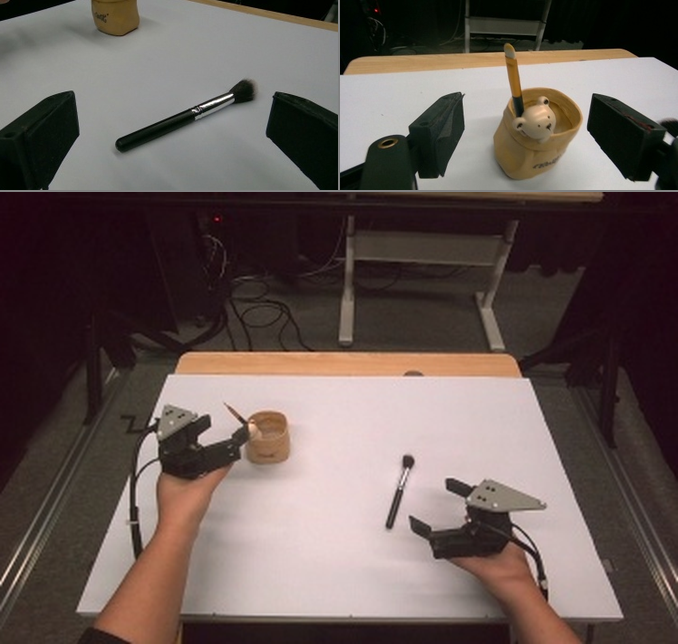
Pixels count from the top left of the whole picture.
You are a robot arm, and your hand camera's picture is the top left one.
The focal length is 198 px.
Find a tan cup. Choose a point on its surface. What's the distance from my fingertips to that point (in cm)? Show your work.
Where the fingertips would meet: at (170, 101), depth ≈ 11.2 cm
Tan cup: at (114, 8), depth ≈ 31.1 cm
Forward = object depth - fingertip depth = 31.1 - 11.2 = 19.9 cm
Right of the fingertips ≈ -7.2 cm
Down from the fingertips ≈ -13.6 cm
Total distance = √(forward² + right² + down²) = √(19.9² + (-7.2)² + (-13.6)²) = 25.2 cm
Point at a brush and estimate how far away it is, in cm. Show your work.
Pixel: (186, 115)
Opposite edges: (115, 143), (253, 87)
Size in pixels = √((253 - 115)² + (143 - 87)²) = 149 px
Physical size ≈ 14.0 cm
Depth = focal length · physical size / size in pixels = 198 · 14.0 / 149 = 18.6 cm
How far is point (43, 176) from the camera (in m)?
0.064
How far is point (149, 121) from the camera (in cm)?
19.2
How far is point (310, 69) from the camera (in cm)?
23.7
